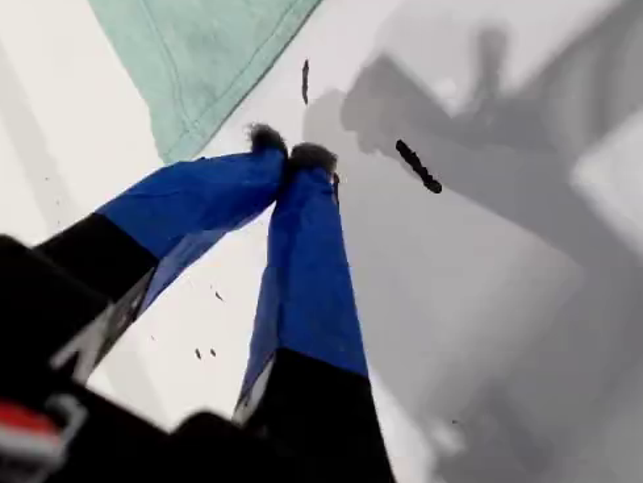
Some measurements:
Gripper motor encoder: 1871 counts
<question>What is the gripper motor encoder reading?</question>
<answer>The gripper motor encoder reads 1871 counts.</answer>
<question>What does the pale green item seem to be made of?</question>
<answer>It seems to be made of fabric.</answer>
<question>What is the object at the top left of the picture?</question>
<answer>A pale green cloth</answer>
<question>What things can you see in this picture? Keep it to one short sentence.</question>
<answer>I can see a gripper with blue-wrapped fingers, a pale green cloth and several dark marks or bits on a white surface.</answer>
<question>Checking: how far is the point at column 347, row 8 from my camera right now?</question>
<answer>18 centimetres</answer>
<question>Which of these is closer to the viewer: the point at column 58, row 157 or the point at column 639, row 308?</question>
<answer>The point at column 639, row 308</answer>
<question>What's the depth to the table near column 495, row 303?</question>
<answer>18 centimetres</answer>
